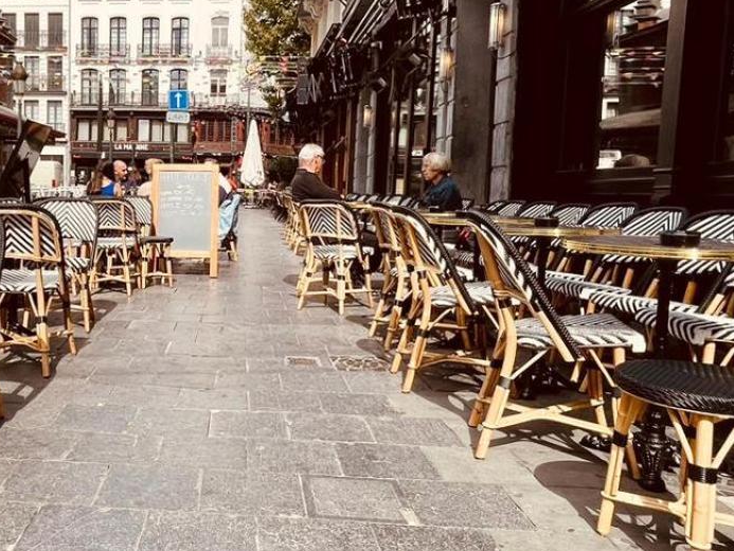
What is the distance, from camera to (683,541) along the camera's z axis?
2.69 m

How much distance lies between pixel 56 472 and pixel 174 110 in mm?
36556

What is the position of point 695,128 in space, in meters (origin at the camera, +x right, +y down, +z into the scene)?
(2.20, -1.10, 5.40)

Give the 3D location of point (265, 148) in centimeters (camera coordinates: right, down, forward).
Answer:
(-412, -500, 2477)

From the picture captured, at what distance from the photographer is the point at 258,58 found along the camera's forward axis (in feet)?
85.0

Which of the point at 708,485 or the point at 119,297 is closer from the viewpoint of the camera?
the point at 708,485

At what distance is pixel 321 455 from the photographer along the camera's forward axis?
9.86ft

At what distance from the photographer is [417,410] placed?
3.76 m

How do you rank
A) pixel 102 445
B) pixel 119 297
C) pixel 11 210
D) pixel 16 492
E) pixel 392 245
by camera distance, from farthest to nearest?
pixel 119 297 > pixel 392 245 > pixel 11 210 > pixel 102 445 > pixel 16 492

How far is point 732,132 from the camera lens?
17.3 ft

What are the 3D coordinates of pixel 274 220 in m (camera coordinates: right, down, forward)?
(-3.09, -1.77, 20.42)

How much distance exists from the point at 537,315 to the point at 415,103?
26.4 ft

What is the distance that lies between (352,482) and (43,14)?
143 ft

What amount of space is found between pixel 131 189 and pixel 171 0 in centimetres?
3308

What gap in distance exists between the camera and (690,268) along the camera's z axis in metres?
3.97

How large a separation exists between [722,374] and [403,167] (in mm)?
9461

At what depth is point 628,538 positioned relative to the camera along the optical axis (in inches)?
105

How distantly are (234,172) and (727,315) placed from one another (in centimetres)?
1387

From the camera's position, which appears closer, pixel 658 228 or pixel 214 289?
pixel 658 228

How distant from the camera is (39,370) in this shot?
379 centimetres

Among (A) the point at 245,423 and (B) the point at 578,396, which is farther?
(B) the point at 578,396

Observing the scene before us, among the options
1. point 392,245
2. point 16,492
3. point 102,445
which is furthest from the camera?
point 392,245

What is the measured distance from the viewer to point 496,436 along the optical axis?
3.56 meters
